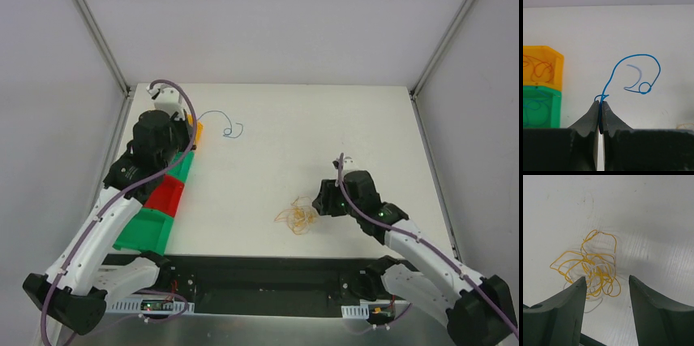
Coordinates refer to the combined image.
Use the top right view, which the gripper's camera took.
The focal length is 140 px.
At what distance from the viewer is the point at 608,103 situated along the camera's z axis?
1.463ft

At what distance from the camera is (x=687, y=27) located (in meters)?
0.619

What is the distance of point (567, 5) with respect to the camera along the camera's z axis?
21.57 inches

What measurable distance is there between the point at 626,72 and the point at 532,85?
0.989ft

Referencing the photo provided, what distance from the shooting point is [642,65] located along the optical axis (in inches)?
20.27

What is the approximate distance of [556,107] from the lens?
14.77 inches

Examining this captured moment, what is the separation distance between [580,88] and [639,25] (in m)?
0.357

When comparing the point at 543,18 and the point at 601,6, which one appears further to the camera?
the point at 601,6

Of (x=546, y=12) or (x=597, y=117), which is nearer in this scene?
(x=597, y=117)

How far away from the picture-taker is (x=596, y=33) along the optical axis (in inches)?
20.94

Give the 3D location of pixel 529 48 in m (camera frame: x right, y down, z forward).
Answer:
(-0.221, -0.104, 0.381)

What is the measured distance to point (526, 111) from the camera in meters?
0.393

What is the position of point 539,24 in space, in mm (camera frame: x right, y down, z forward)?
(-255, -226, 505)

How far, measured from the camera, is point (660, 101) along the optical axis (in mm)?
479

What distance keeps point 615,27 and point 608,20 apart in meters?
0.042

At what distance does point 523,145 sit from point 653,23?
658 mm
